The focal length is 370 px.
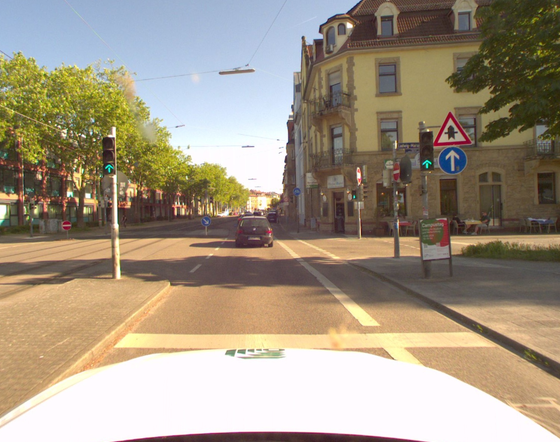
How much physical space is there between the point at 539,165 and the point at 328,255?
16.0 m

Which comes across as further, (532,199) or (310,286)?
(532,199)

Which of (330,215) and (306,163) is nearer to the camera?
(330,215)

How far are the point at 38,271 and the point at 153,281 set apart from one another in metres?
4.48

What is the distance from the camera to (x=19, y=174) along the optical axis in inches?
1348

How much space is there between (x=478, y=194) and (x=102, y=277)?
72.0 feet

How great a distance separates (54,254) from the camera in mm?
13766

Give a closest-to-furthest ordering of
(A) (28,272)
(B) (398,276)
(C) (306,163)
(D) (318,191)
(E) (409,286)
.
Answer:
(E) (409,286)
(B) (398,276)
(A) (28,272)
(D) (318,191)
(C) (306,163)

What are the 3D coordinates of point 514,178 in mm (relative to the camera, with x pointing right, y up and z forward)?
(13759, 2505, 22849)

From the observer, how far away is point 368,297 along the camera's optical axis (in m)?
6.74

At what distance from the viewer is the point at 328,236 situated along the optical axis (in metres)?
22.9

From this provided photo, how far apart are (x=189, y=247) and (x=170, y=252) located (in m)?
2.14

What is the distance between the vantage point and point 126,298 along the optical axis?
19.6 ft

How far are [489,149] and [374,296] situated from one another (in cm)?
2010

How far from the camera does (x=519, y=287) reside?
6880 millimetres

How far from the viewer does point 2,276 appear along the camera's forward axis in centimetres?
880

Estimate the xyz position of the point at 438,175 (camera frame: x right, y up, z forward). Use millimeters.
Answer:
(9495, 2737, 22987)

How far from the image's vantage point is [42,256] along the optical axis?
1316cm

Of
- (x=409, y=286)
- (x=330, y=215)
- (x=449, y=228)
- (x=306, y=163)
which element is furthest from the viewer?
(x=306, y=163)

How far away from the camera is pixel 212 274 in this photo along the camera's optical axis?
905 centimetres

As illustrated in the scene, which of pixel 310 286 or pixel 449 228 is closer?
pixel 310 286

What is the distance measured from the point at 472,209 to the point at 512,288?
1789 cm

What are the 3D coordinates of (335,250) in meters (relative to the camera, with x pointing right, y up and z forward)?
(2.16, -1.17, 15.00)
